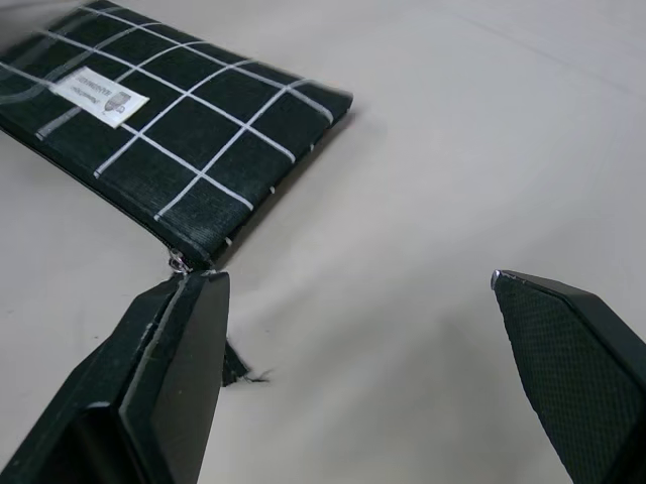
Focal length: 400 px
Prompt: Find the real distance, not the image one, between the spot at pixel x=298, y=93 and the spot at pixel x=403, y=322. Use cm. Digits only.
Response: 13.1

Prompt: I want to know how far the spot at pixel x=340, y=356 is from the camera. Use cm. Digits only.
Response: 15.4

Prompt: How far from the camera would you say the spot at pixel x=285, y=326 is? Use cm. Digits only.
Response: 16.3

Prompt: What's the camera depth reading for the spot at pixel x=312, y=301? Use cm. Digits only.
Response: 16.8

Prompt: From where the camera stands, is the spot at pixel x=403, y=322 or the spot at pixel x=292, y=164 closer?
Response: spot at pixel x=403, y=322

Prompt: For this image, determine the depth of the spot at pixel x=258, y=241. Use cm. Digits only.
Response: 18.7

